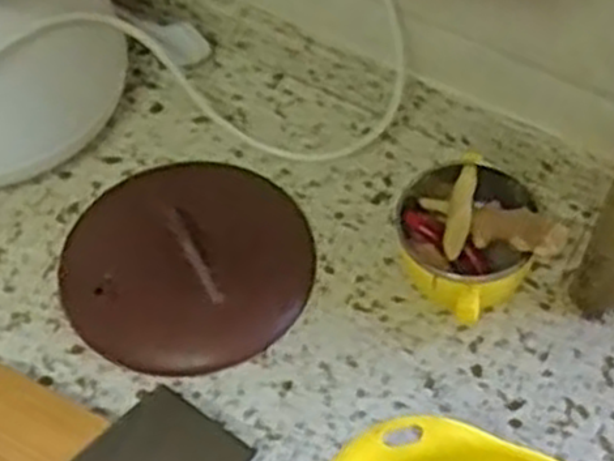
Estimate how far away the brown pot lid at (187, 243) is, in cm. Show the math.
Edges: (58, 269), (316, 269)
Real size ~ 17.5 cm
Size in the image = 316 - 58 = 258 px
Focal length ~ 1000 px
Distance = focal length * real size / size in the image = 1000 * 17.5 / 258 = 67.8 cm
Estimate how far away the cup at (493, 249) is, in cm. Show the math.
Edges: (413, 181), (517, 288)
Real size ~ 10.2 cm
Size in the image = sqrt((517 - 413)**2 + (288 - 181)**2) = 149 px
Distance = focal length * real size / size in the image = 1000 * 10.2 / 149 = 68.5 cm
